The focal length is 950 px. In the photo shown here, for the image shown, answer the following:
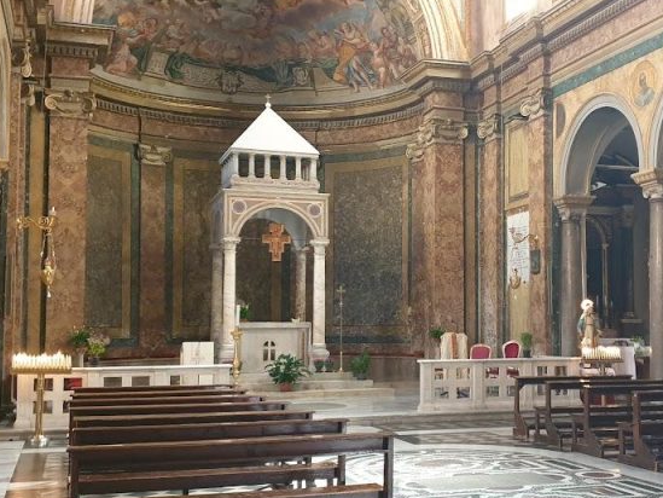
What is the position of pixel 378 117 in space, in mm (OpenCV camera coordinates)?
(1234, -3383, 24600)

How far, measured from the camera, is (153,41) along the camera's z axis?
24.0m

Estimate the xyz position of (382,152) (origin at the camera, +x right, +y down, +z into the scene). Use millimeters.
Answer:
(1330, -2486, 24638)

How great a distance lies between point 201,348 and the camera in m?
19.4

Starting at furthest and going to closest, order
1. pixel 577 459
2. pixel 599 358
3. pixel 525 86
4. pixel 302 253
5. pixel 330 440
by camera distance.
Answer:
pixel 302 253
pixel 525 86
pixel 599 358
pixel 577 459
pixel 330 440

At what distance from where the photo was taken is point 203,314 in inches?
971

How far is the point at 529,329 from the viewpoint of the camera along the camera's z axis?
62.7 feet

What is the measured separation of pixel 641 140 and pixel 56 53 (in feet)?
38.5

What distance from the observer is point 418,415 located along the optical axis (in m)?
15.6

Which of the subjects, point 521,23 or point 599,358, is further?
point 521,23

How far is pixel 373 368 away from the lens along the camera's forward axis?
78.7 feet

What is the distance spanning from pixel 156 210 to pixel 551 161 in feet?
34.2

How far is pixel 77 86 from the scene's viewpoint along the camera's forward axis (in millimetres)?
19946

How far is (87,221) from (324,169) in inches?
250

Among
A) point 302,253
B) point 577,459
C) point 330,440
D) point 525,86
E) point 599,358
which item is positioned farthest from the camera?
point 302,253

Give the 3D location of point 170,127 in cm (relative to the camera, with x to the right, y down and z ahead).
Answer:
(-401, -306, 2470)

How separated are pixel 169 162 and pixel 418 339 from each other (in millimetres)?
7743

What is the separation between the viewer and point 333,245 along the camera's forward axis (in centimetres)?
2519

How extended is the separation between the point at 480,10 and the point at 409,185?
4.63 metres

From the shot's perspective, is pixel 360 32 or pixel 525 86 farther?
pixel 360 32

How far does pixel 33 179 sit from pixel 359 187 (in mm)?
8544

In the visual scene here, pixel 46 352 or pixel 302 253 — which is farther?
pixel 302 253

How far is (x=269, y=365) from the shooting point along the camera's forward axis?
20434mm
